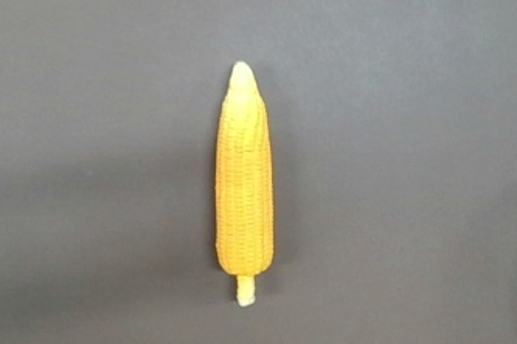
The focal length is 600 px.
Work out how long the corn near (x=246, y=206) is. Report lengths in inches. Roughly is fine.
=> about 8 inches
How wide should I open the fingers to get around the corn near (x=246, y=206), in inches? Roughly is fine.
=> about 2 inches
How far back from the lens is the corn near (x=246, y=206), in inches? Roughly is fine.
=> about 20 inches
